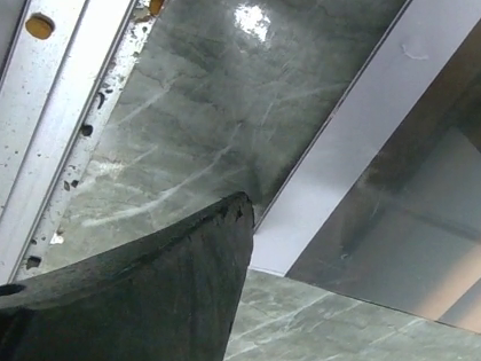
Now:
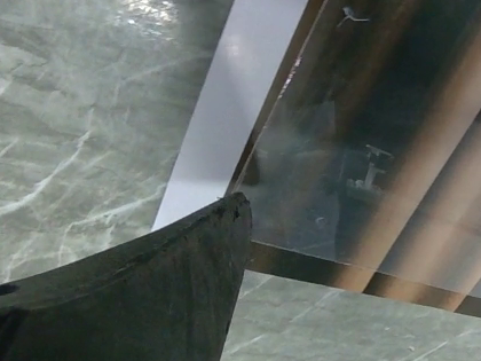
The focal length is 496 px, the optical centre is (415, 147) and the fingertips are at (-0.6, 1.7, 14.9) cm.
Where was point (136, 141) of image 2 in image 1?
[274, 159]
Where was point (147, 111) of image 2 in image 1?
[293, 131]
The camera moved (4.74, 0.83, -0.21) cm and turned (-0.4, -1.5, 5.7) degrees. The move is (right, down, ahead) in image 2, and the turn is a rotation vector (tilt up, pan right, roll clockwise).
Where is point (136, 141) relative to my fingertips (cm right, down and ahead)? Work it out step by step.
Match in image 1: (274, 159)
Lens distortion: small
Corrected for the turn = (274, 159) rotated by (0.4, 1.5, -5.7) degrees = (290, 169)
Shift in x = 290 - 136 = 154 px
Pixels from centre = 290 - 415 = -125 px
Depth = (focal length × move right - pixels from centre × move ahead) / shift = (496 × 4.74 - (-125) × (-0.21)) / 154 = (2351.04 - 26.25) / 154 = 2324.79 / 154 = 15.1 cm
Right of the camera = (x - centre x) × depth / focal length = (136 - 415) × 15.1 / 496 = -8.5 cm
Down from the camera = (y - centre y) × depth / focal length = (141 - 147) × 15.1 / 496 = -0.2 cm
From the fingertips = (right, down, depth) - fingertips = (-8.5, -0.2, 15.1) - (-0.6, 1.7, 14.9) = (-7.9, -1.9, 0.2) cm
Between the fingers? no
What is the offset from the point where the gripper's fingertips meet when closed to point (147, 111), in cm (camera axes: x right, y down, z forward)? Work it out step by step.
Match in image 1: (293, 131)
Lens distortion: small
Corrected for the turn = (293, 131) rotated by (0.4, 1.5, -5.7) degrees = (305, 139)
Shift in x = 305 - 147 = 158 px
Pixels from centre = 305 - 415 = -110 px
Depth = (focal length × move right - pixels from centre × move ahead) / shift = (496 × 4.74 - (-110) × (-0.21)) / 158 = (2351.04 - 23.1) / 158 = 2327.94 / 158 = 14.7 cm
Right of the camera = (x - centre x) × depth / focal length = (147 - 415) × 14.7 / 496 = -7.9 cm
Down from the camera = (y - centre y) × depth / focal length = (111 - 147) × 14.7 / 496 = -1.1 cm
From the fingertips = (right, down, depth) - fingertips = (-7.9, -1.1, 14.7) - (-0.6, 1.7, 14.9) = (-7.3, -2.8, -0.2) cm
Between the fingers? no
